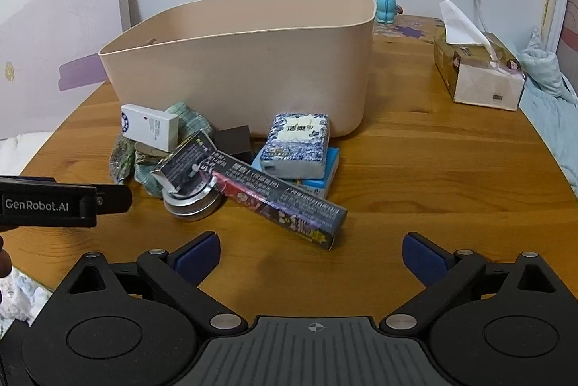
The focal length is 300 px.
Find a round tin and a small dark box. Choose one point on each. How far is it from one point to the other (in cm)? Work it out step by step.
Round tin: pixel (202, 203), depth ≈ 22.2 cm
Small dark box: pixel (233, 142), depth ≈ 25.1 cm
Gap in the image plane ≈ 5.3 cm
Depth gap = 25.1 − 22.2 = 2.9 cm
Total distance = √(gap in the image plane² + depth gap²) = √(5.3² + 2.9²) = 6.0 cm
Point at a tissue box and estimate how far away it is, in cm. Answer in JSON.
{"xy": [473, 82], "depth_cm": 31.7}
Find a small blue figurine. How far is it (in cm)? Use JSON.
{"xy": [387, 6], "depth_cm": 57.1}
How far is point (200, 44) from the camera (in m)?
0.214
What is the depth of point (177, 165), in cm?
21.2
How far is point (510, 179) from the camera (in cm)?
24.3
